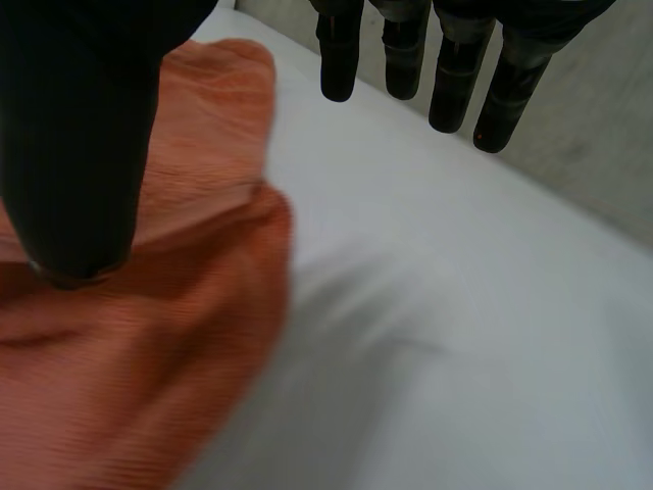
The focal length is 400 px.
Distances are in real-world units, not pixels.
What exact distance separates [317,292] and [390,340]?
5.5 cm

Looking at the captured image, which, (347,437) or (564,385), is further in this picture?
(564,385)

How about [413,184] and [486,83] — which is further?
[486,83]

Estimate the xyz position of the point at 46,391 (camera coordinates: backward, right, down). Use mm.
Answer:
(-162, -113, 61)

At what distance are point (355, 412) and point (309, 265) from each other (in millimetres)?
107

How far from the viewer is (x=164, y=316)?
204 millimetres

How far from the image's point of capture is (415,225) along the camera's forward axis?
14.92 inches

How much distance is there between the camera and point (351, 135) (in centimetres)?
50.9

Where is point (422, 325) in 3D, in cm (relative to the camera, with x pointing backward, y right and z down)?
(-27.3, 6.8, 5.7)

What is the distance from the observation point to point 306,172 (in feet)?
1.271

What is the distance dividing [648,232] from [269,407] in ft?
2.091

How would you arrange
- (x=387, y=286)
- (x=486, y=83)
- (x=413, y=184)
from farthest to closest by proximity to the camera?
1. (x=486, y=83)
2. (x=413, y=184)
3. (x=387, y=286)

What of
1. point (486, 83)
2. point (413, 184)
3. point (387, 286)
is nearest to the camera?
point (387, 286)

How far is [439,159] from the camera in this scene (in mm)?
559

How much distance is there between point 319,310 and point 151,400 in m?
0.110

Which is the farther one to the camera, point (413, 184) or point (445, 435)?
point (413, 184)

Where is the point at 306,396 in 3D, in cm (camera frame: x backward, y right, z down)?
(-20.3, -0.8, 7.8)

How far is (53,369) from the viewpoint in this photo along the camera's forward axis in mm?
170

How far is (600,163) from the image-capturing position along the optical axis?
1.936ft

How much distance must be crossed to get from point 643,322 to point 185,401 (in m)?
0.432

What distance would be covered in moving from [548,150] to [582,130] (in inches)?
2.04

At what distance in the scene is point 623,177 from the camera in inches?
22.74

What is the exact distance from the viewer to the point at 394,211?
386 mm
